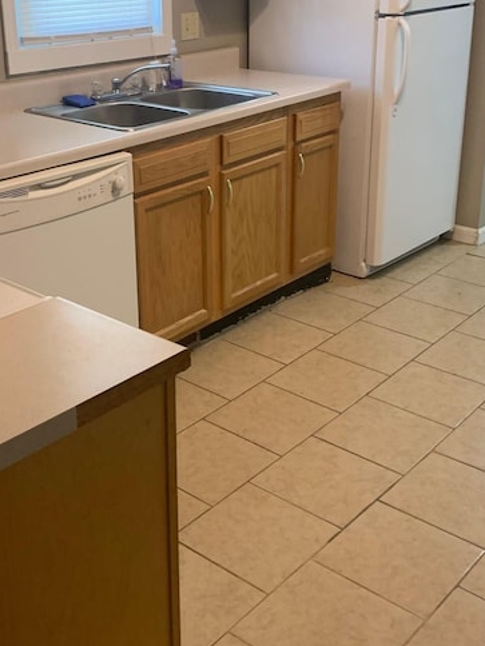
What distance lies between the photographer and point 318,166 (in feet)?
11.8

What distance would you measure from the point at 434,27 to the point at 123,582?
9.99 ft

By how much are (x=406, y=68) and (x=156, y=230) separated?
4.66ft

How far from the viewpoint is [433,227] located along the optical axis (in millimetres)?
4199

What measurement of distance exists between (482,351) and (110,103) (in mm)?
1688

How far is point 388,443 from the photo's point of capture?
2.71m

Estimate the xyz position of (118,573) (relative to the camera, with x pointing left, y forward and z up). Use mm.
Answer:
(187, 1313, -373)

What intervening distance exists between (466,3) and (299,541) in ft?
8.84

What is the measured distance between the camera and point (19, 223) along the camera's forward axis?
2312 millimetres

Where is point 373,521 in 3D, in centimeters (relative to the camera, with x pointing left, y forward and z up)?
(-35, 236, -53)

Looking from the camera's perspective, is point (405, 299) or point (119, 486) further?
point (405, 299)

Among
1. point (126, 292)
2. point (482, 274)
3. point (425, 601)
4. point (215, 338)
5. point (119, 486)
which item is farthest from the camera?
point (482, 274)

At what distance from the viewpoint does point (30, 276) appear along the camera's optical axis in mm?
2419

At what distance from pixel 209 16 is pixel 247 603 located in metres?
2.58

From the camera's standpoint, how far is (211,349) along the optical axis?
328 centimetres

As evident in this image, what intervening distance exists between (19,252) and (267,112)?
1253 mm

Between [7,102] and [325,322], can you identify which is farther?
[325,322]

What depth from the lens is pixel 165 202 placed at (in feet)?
9.35

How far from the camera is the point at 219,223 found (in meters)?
3.13

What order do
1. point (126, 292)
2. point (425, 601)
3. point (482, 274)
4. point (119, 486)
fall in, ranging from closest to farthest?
point (119, 486) < point (425, 601) < point (126, 292) < point (482, 274)

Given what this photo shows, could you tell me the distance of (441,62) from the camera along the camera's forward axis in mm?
3789

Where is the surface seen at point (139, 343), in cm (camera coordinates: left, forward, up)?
(16, 130, -3)

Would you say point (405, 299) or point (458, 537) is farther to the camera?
point (405, 299)
